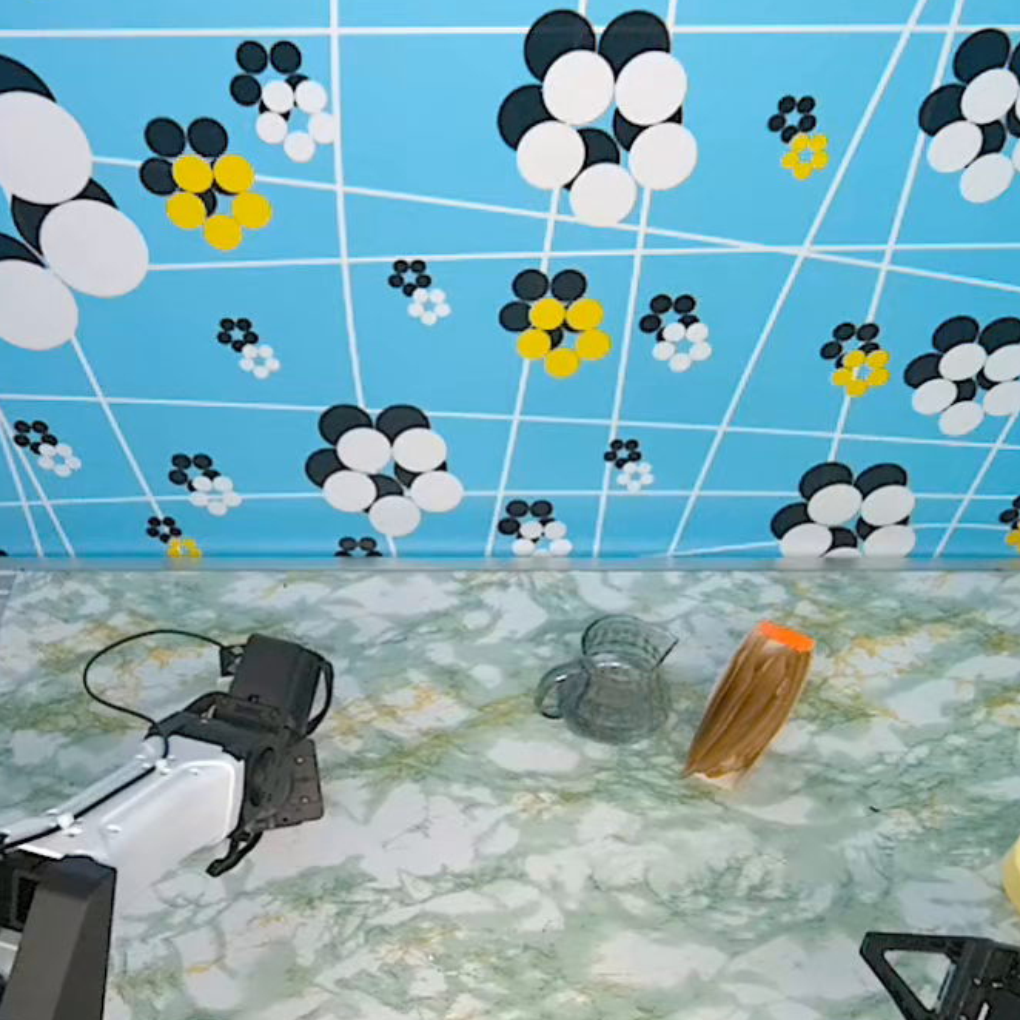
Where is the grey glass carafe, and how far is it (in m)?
(617, 691), 1.036 m
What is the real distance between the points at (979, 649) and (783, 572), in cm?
21.2
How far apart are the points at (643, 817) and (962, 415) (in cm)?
51.8
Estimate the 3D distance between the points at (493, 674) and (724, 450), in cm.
32.7
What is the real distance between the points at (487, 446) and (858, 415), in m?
0.370
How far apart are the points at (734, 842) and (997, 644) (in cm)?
38.2
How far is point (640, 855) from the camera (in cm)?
100.9
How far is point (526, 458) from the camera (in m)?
1.176
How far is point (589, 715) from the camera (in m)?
1.054
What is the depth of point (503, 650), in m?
1.163
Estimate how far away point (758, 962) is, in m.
0.942
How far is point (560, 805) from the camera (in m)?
1.041
